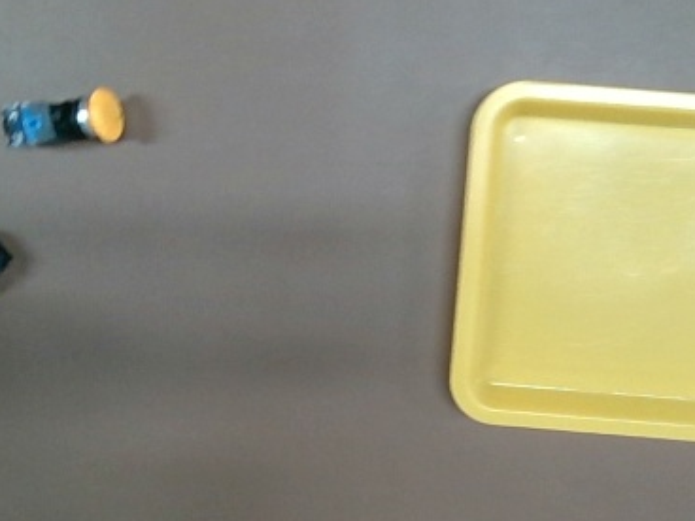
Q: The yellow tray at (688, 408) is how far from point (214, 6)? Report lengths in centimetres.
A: 48.6 cm
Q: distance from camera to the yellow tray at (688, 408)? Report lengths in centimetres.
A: 56.6 cm
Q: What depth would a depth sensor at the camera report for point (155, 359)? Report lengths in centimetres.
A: 62.5 cm
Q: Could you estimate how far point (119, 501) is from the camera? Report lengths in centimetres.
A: 65.3 cm
